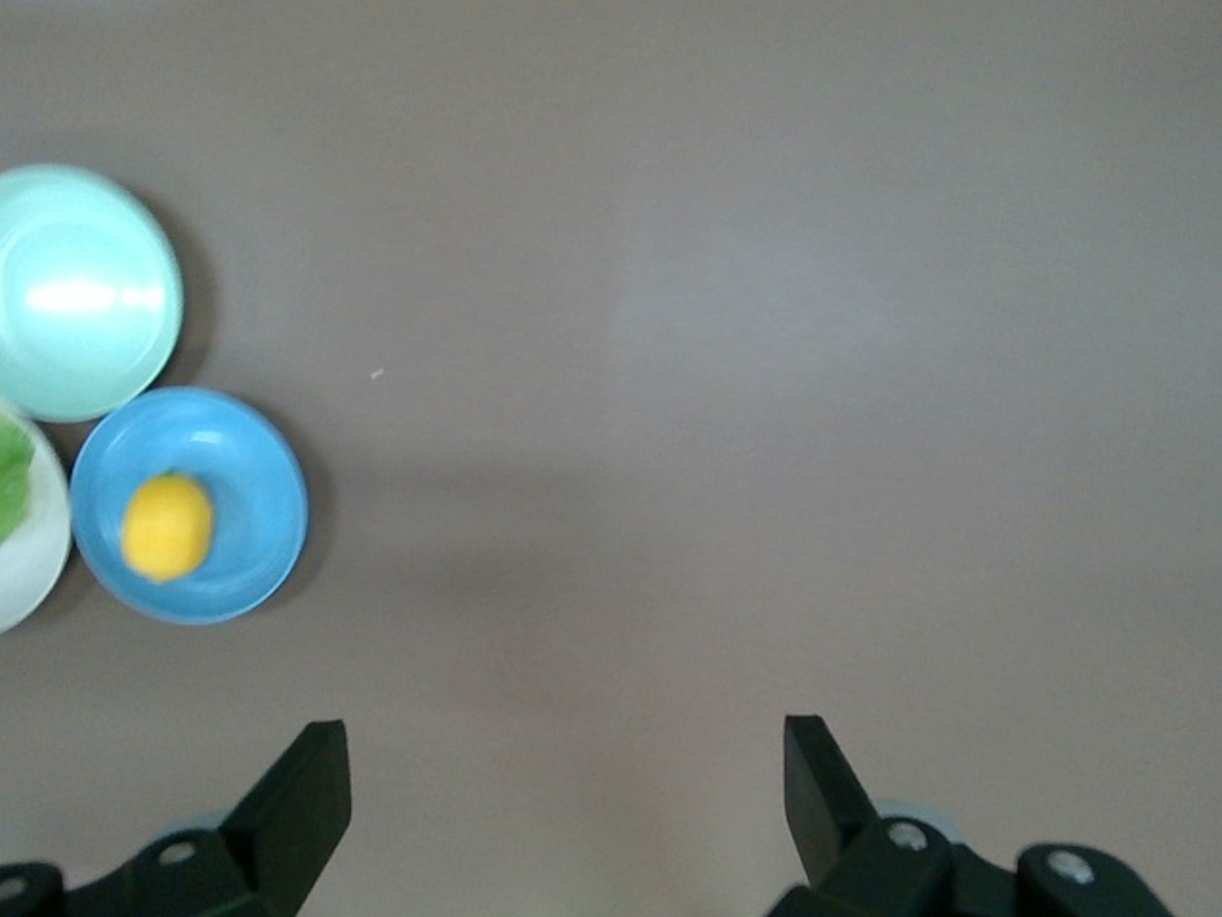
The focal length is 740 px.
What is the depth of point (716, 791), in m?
0.662
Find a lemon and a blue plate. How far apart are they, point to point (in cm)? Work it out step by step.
Lemon: at (167, 526), depth ~ 57.4 cm
Blue plate: at (254, 486), depth ~ 62.6 cm
Difference in the image plane ~ 5.3 cm
Depth difference = 62.6 - 57.4 = 5.2 cm
Total distance = sqrt(difference in the image plane**2 + depth difference**2) = sqrt(5.3**2 + 5.2**2) = 7.4 cm
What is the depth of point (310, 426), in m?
0.626
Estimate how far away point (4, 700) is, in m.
0.661
